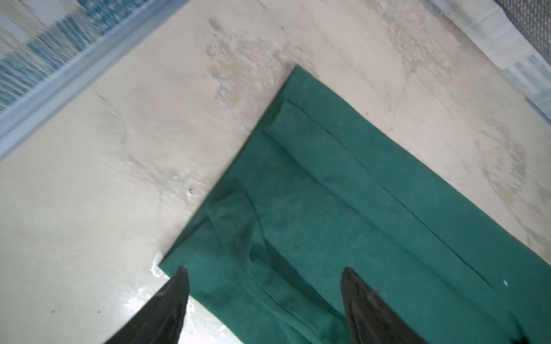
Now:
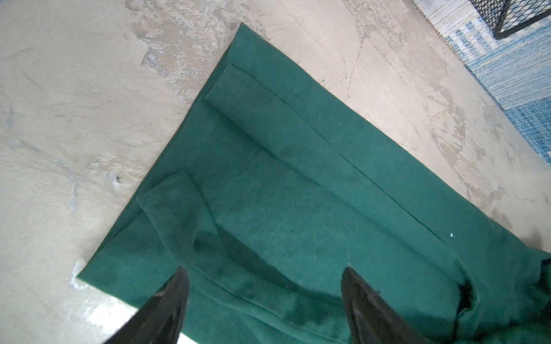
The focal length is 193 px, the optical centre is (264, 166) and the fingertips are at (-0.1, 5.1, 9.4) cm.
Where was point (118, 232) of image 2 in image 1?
[189, 234]
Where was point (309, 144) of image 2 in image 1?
[351, 173]
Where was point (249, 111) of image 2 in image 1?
[299, 140]
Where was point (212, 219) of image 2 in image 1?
[261, 233]
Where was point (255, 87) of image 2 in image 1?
[305, 119]
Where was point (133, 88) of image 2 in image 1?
[206, 117]
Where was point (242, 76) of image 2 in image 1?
[295, 111]
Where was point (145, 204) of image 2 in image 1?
[212, 215]
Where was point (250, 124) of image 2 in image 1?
[299, 152]
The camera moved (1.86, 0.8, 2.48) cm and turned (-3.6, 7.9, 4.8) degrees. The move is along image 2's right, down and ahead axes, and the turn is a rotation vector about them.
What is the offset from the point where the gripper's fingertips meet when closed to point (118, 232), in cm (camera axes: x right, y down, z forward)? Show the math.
Match in image 1: (189, 234)
Lens distortion: small
Without the rotation = (189, 234) rotated by (3.6, -7.9, -4.8) degrees = (164, 232)
Parallax in x = 164 − 118 = 46 px
Pixels from centre = 164 − 264 = -100 px
Depth = (focal length × move right − pixels from centre × move ahead) / parallax = (193 × 1.86 − (-100) × 2.48) / 46 = (358.98 − (-248)) / 46 = 606.98 / 46 = 13.2 cm
Right of the camera ≈ -10.0 cm
Down from the camera ≈ 4.2 cm
From the fingertips = (right, down, depth) − fingertips = (-10.0, 4.2, 13.2) − (-0.1, 5.1, 9.4) = (-9.9, -0.9, 3.8) cm
Would the fingertips close on that exact spot? no
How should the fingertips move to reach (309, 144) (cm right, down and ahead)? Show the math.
Match in image 1: (351, 173)
Lens distortion: small
Without the rotation = (351, 173) rotated by (3.6, -7.9, -4.8) degrees = (321, 155)
Parallax in x = 321 − 309 = 12 px
Pixels from centre = 321 − 264 = 57 px
Depth = (focal length × move right − pixels from centre × move ahead) / parallax = (193 × 1.86 − 57 × 2.48) / 12 = (358.98 − 141.36) / 12 = 217.62 / 12 = 18.1 cm
Right of the camera = (x − centre x) × depth / focal length = (309 − 264) × 18.1 / 193 = 4.2 cm
Down from the camera = (y − centre y) × depth / focal length = (144 − 166) × 18.1 / 193 = -2.1 cm
From the fingertips = (right, down, depth) − fingertips = (4.2, -2.1, 18.1) − (-0.1, 5.1, 9.4) = (4.3, -7.2, 8.7) cm
Would the fingertips close on that exact spot? no
